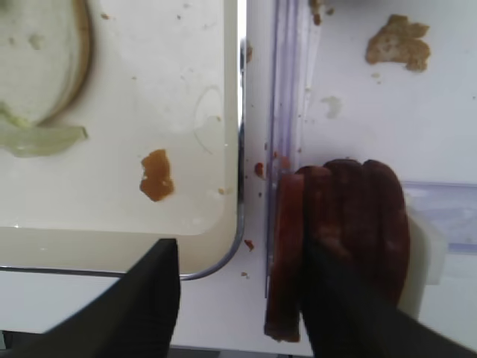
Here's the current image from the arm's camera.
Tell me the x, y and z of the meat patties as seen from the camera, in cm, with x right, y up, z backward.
(3.9, -2.2, -12.2)
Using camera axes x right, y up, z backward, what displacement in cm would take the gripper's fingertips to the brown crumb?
(-4.0, 2.1, -5.6)
